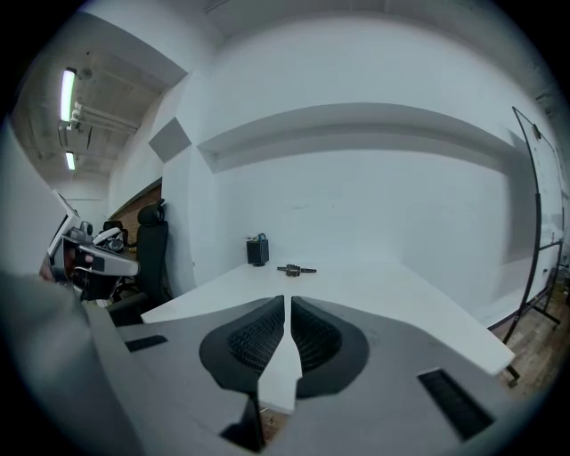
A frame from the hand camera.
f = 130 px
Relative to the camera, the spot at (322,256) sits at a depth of seven hundred three millimetres.
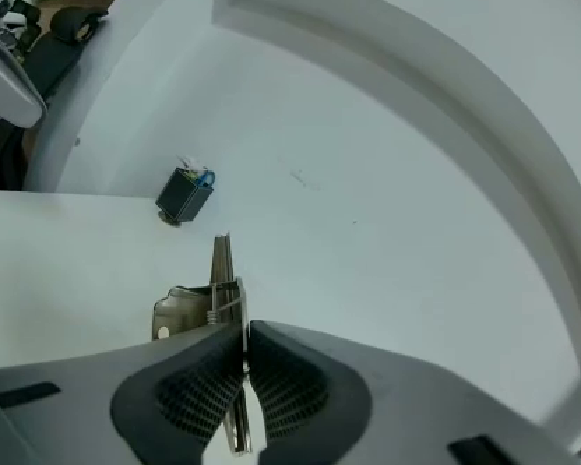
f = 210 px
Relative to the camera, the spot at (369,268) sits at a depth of five hundred sixty-eight millimetres.
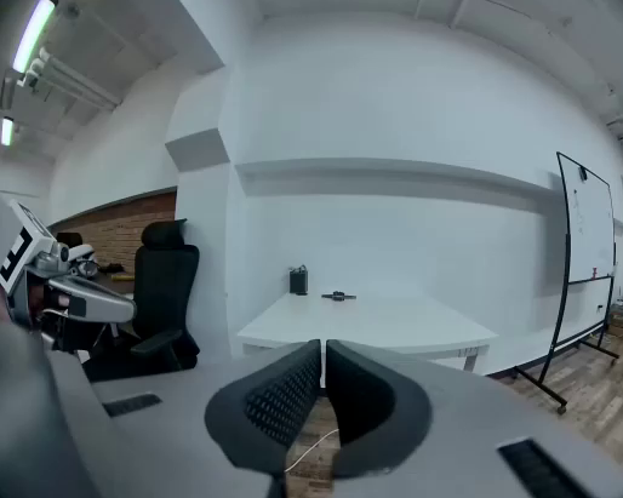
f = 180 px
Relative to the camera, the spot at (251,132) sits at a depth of one thousand twelve millimetres.
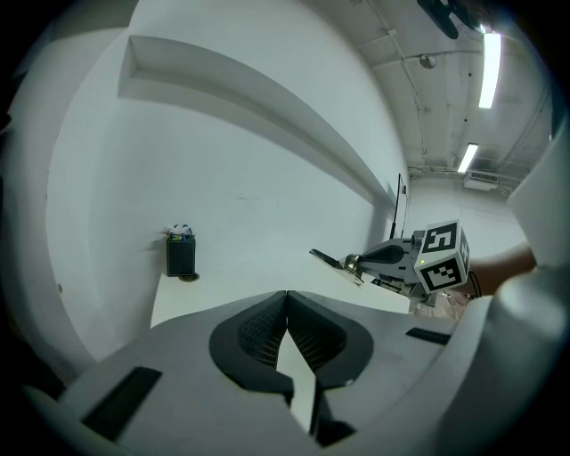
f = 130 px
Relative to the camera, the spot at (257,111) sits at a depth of five hundred twenty-three millimetres.
